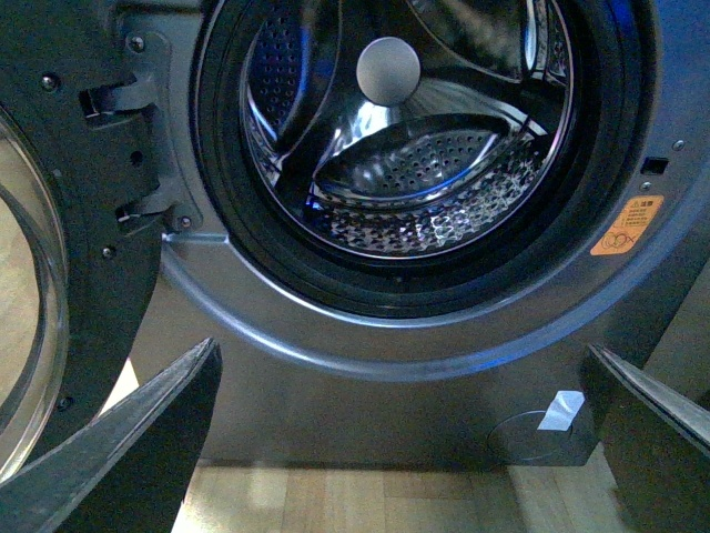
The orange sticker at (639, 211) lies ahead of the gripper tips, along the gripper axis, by 29.2 cm.
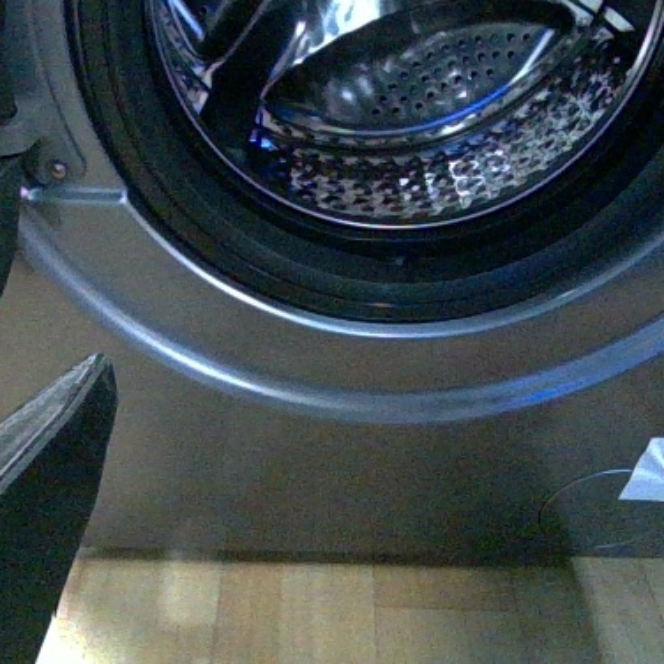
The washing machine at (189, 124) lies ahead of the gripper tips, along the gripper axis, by 36.3 cm.
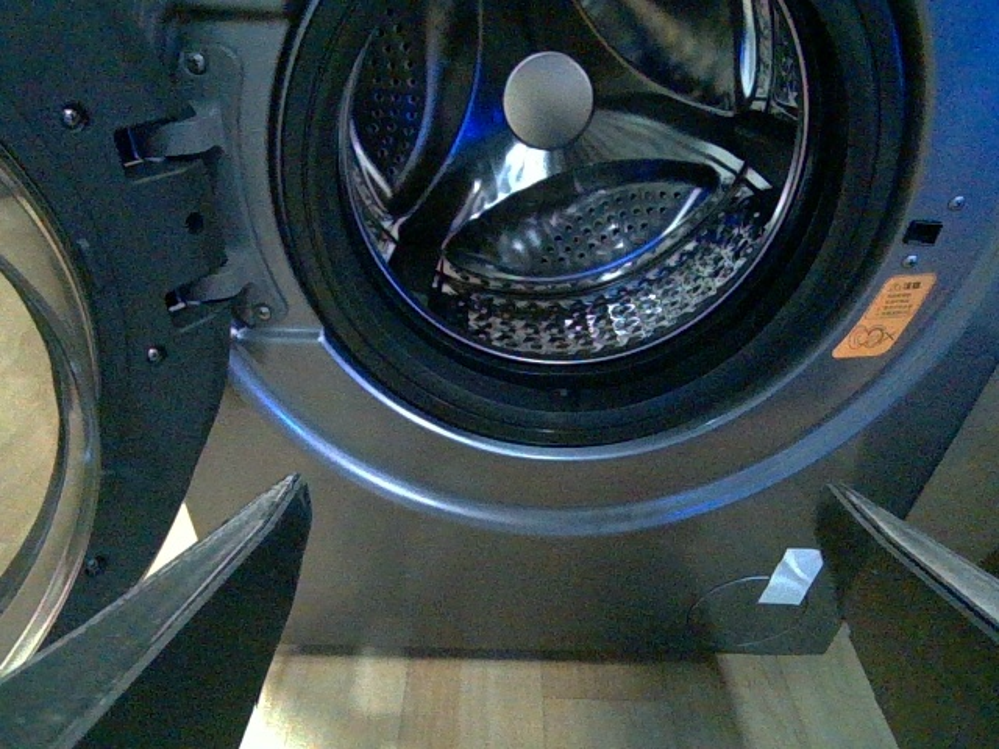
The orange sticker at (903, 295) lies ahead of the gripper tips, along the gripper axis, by 29.2 cm.
